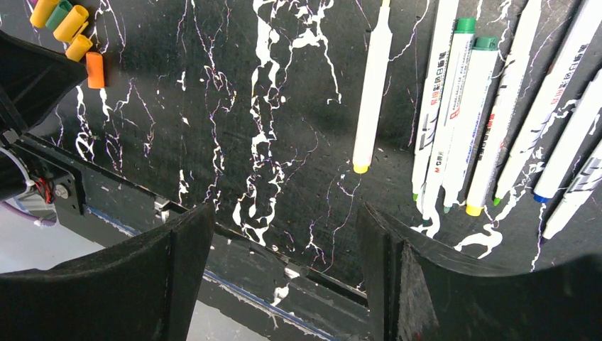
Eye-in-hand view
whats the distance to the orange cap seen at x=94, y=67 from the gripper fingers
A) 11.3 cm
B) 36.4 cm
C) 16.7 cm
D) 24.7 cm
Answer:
D
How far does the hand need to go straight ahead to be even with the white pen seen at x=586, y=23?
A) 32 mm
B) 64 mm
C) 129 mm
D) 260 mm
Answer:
B
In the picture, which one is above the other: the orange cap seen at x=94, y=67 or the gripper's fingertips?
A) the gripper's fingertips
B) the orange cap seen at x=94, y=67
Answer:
B
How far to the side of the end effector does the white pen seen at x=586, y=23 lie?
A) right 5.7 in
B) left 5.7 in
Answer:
A
